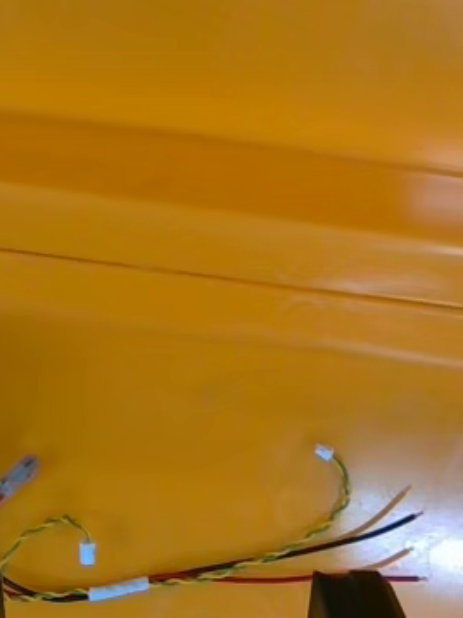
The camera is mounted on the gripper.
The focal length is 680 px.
[request] i need the depth for the spot at (403, 339)
[reply] 15.6 cm
[request] Give the range difference of the spot at (95, 548) relative to the spot at (28, 87).
[reply] 6.8 cm
[request] What's the front-to-back distance from the spot at (118, 171) to the spot at (56, 19), relative to the camera?
[reply] 3.0 cm
[request] If you measured straight from the spot at (163, 418) to the spot at (56, 19) with a ruler, what would you get?
[reply] 13.4 cm
